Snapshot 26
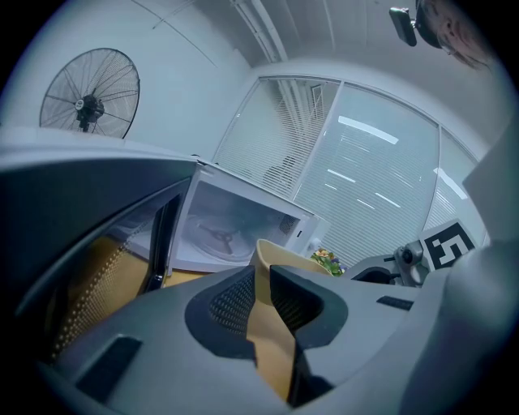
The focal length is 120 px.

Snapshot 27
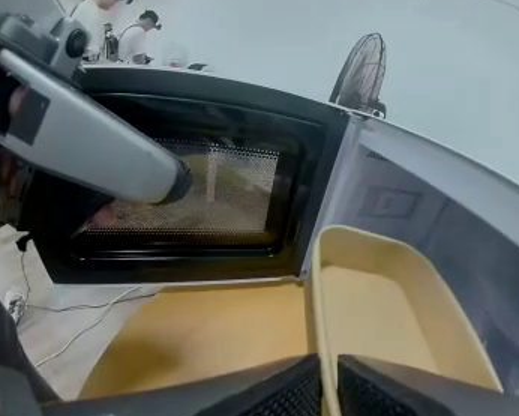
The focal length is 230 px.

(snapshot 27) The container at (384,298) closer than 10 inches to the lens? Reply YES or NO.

YES

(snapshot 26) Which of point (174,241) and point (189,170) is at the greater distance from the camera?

point (174,241)

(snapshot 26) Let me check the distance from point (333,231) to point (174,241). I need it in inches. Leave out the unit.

37.6

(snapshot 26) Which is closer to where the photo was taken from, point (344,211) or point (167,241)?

point (167,241)

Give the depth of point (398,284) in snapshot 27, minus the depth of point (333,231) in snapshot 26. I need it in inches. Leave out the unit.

-26.2

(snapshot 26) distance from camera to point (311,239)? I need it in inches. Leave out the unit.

14.0

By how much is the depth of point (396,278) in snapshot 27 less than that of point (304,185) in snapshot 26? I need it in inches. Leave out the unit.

30.7

